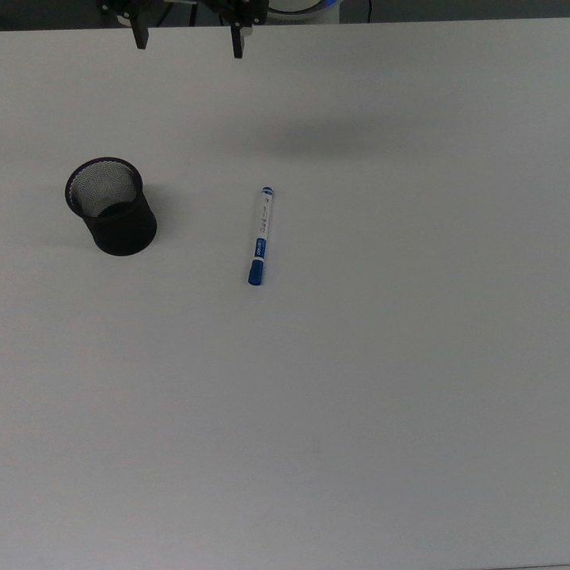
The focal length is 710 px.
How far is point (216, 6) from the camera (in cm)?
61.6
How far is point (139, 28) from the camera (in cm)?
65.9
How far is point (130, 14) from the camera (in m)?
0.64
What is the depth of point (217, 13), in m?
0.62
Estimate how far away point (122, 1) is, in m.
0.63
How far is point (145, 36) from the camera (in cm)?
67.5
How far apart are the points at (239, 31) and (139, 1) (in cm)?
9.0
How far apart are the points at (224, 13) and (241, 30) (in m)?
0.03
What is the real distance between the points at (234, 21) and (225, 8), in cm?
1.8
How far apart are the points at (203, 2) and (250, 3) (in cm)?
4.0
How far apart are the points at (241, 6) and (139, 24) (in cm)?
9.9
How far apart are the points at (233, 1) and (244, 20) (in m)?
0.02
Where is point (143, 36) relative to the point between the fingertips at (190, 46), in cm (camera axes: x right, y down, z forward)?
-4.3, -0.6, -0.8
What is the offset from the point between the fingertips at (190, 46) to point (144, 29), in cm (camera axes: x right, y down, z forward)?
-4.2, -1.4, -0.7
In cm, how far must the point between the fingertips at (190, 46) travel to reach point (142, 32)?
4.5
